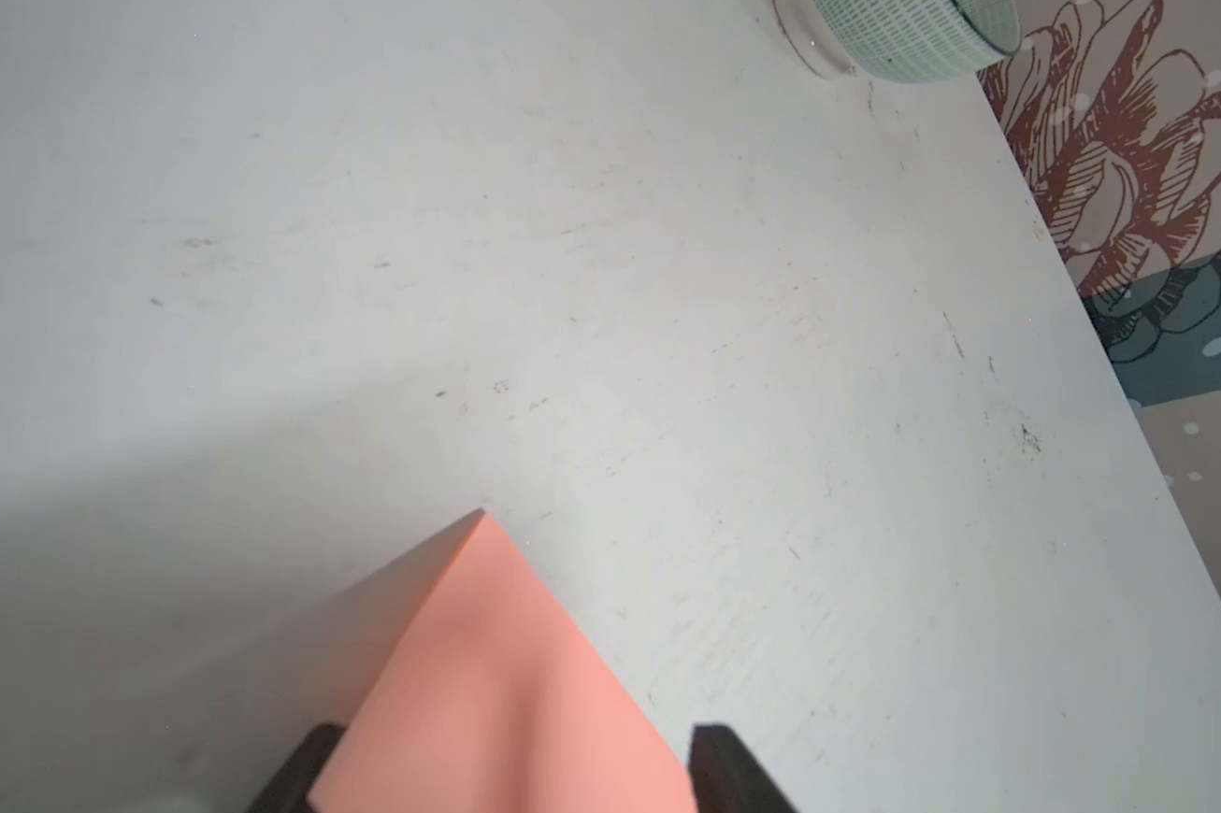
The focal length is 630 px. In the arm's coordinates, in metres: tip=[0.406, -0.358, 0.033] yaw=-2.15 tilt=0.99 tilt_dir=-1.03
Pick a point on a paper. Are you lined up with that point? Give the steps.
Paper: pixel (504, 795)
Going straight down, the gripper lands at: (516, 749)
Offset right in the picture ≈ -0.003 m
Offset up in the picture ≈ -0.005 m
Picture right, in the arm's axes = (cos(yaw), sin(yaw)) = (cos(-2.15), sin(-2.15)) = (-0.547, -0.837)
Picture up, in the arm's axes = (-sin(yaw), cos(yaw)) = (0.837, -0.547)
Move = offset right * picture right + offset up * picture up = -0.003 * (-0.547, -0.837) + (-0.005) * (0.837, -0.547) = (-0.003, 0.005) m
Goal = tip + move = (0.406, -0.358) + (-0.003, 0.005) = (0.403, -0.353) m
Length of the move = sqrt((-0.003)^2 + 0.005^2) = 0.006 m
Lined up (within 0.02 m)? 0.006 < 0.02, so yes
